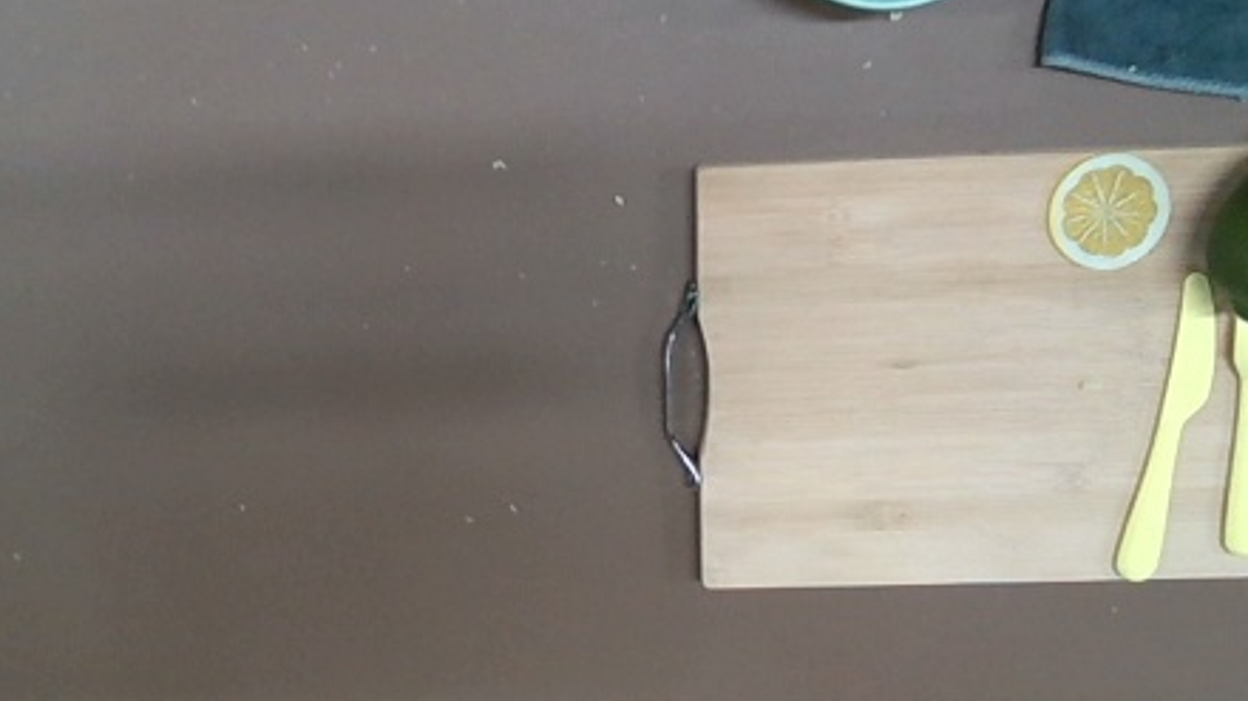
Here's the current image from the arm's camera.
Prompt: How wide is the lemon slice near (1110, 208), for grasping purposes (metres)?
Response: 0.059 metres

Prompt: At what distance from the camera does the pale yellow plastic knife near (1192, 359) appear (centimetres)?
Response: 56.5 centimetres

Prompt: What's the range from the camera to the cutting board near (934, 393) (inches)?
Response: 22.8 inches

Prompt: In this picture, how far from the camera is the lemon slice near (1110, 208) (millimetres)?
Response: 544 millimetres

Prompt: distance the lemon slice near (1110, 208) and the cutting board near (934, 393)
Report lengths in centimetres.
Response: 12.6 centimetres

